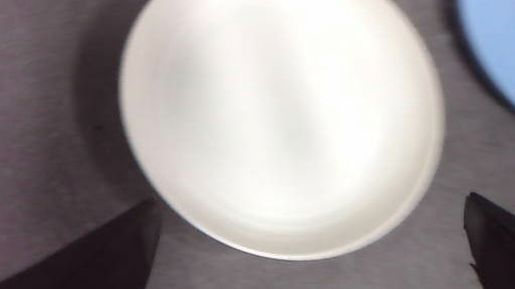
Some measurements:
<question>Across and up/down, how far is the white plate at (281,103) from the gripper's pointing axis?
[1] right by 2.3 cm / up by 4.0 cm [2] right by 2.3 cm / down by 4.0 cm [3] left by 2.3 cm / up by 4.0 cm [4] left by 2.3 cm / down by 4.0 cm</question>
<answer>4</answer>
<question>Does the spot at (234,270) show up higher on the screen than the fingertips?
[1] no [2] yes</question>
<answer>1</answer>
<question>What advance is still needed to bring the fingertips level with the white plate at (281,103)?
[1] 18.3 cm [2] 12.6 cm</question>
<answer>1</answer>
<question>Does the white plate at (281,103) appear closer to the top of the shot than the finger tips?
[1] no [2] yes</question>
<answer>2</answer>
